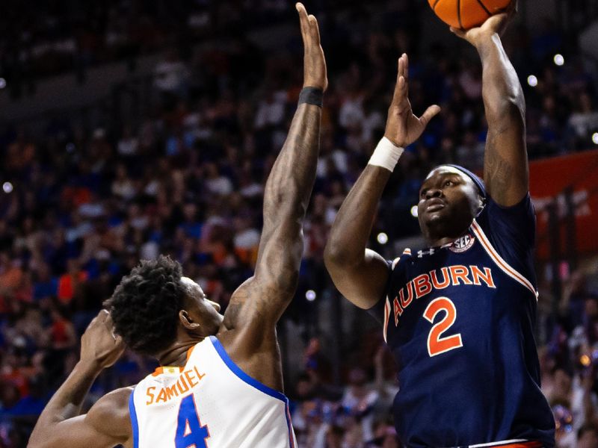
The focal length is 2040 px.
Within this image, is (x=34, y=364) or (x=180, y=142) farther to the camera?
(x=180, y=142)

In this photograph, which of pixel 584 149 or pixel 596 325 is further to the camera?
pixel 584 149

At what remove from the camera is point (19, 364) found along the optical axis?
72.8 feet

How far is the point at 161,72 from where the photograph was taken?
32.1 meters

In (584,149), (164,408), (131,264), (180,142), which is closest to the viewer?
(164,408)

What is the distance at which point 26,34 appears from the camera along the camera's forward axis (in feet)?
121

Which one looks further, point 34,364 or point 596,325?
point 34,364

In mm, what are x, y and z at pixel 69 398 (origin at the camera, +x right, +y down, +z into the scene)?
(-835, 634, 7422)

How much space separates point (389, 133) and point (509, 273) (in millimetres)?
685

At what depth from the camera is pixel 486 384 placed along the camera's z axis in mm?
6809

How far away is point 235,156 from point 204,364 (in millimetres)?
19958

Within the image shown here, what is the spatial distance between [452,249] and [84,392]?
145 centimetres

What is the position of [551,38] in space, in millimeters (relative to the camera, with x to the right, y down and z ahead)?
(3023, -2226, 24484)

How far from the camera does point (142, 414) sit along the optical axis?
6816 mm

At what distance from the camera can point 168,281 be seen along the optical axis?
6992 millimetres

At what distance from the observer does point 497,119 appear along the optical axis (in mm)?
7062

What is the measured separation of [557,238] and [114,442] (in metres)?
10.5

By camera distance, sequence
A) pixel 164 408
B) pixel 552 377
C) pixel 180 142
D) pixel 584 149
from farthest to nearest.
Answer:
pixel 180 142 > pixel 584 149 > pixel 552 377 > pixel 164 408

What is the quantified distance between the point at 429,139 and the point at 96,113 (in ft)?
42.4

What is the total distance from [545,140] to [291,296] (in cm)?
1387

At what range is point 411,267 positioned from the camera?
7543 mm

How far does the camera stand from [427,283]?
7.34m

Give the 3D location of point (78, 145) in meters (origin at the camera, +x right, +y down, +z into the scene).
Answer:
(-3.37, -1.21, 31.28)
